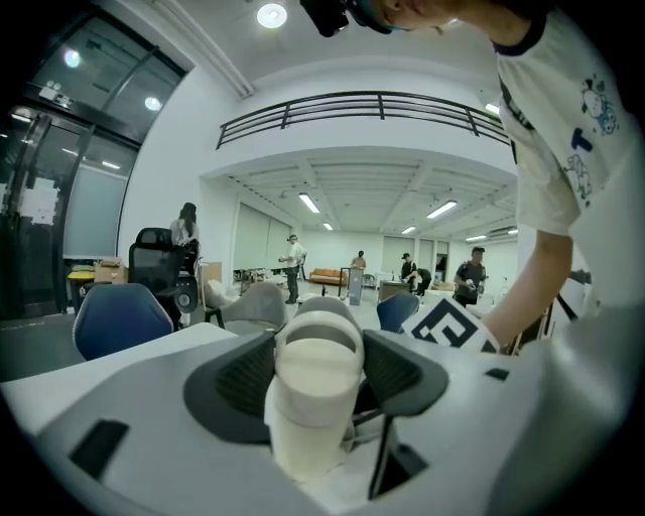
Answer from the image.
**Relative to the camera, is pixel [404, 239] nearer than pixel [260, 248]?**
no

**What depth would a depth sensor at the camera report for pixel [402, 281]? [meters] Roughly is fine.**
4.1 meters

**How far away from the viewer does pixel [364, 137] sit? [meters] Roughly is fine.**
1.5 meters

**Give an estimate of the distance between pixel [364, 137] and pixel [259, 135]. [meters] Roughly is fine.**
1.6 meters

